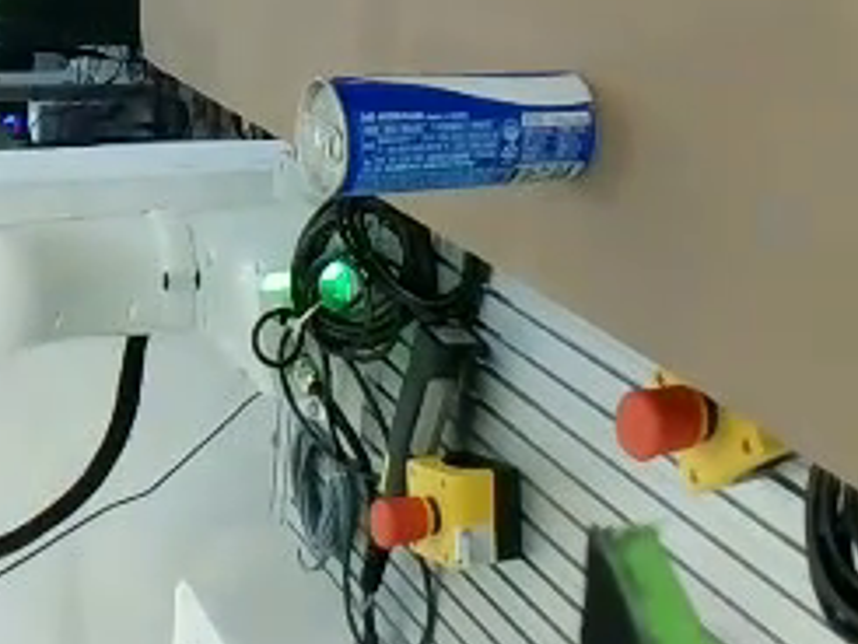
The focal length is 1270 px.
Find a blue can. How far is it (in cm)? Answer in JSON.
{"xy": [446, 138], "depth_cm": 54.4}
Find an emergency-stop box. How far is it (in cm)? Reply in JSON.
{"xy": [674, 428], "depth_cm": 60.2}
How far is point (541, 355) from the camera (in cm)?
87.4
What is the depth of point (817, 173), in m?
0.442
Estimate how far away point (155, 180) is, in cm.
206.3
